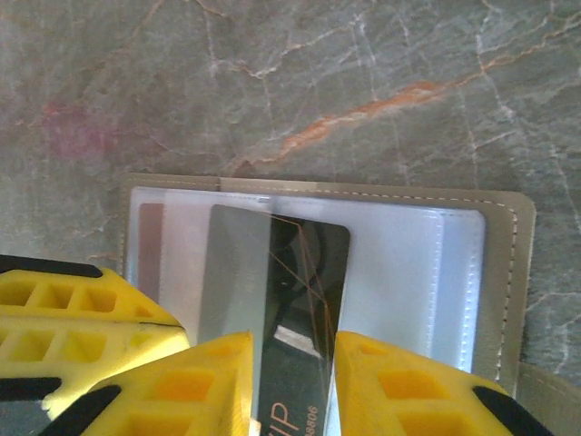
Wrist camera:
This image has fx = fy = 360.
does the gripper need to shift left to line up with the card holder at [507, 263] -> no
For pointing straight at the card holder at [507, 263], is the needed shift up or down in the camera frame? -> It's up.
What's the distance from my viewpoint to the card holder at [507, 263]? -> Looks like 87 millimetres.
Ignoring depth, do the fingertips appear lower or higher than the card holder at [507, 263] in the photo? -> In the photo, the fingertips appear lower than the card holder at [507, 263].
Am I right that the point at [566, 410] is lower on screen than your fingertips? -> Yes.
